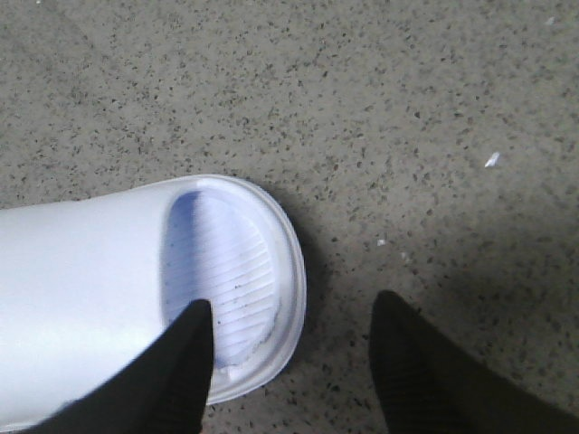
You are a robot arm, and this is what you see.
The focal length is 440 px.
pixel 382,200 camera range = 0.186m
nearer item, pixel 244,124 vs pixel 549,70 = pixel 549,70
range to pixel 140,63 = 0.275m
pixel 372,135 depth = 0.200m
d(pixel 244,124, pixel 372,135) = 0.068m
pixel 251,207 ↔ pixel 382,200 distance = 0.055m
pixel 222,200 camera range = 0.190m
